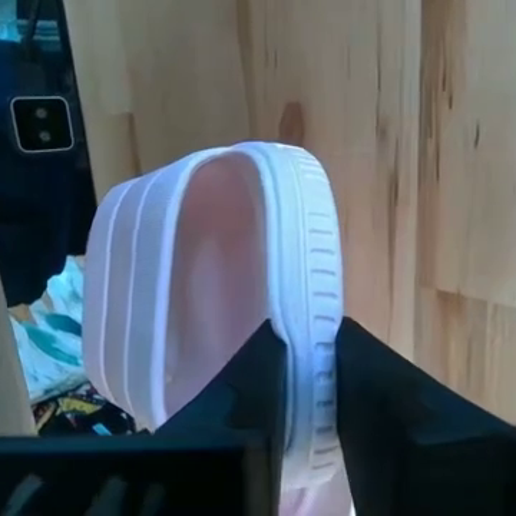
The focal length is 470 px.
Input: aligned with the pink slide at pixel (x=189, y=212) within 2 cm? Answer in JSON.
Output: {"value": false}
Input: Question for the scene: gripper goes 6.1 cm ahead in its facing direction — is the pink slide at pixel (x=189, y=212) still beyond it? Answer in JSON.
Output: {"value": false}
